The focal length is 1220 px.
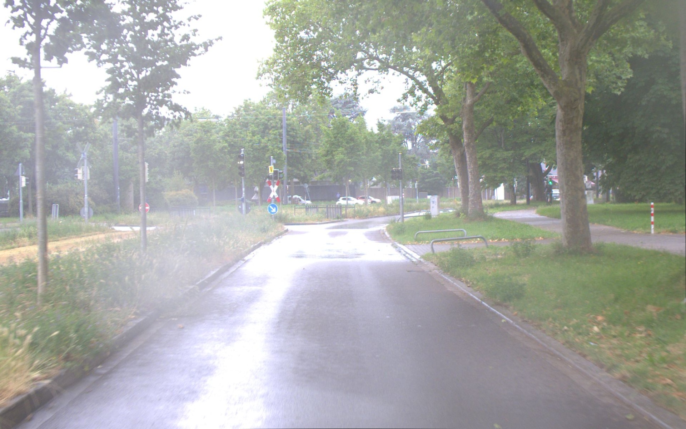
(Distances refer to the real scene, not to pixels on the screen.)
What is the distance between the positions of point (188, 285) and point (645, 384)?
9.30 m

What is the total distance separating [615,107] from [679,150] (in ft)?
18.7

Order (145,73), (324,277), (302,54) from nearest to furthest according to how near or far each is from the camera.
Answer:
(145,73)
(324,277)
(302,54)

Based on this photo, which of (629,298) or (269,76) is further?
(269,76)

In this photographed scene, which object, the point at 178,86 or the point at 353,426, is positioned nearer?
the point at 353,426

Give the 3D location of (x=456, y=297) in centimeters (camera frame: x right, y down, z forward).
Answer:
(175, 131, 1849)

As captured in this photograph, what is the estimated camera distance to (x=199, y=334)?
13.3 meters

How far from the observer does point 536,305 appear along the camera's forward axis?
15797mm

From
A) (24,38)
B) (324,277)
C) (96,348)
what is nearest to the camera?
(96,348)

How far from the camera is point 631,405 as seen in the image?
9.06 meters

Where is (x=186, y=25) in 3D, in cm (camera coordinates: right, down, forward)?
(-260, -309, 2060)

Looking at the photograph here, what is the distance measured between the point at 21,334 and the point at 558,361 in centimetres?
490

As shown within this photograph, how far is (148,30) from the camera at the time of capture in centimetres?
1998

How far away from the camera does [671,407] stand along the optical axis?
28.3 feet

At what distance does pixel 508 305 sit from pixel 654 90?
36.2m

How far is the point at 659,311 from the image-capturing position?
13941 mm

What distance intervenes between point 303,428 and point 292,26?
44485mm

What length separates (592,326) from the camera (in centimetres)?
1341

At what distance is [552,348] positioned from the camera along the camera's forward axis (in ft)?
40.8

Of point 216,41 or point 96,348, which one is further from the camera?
point 216,41

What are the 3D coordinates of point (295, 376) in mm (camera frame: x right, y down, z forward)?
(-381, 1390, 10300)

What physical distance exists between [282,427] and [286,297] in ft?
32.1

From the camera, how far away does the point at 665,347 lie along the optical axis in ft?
36.7
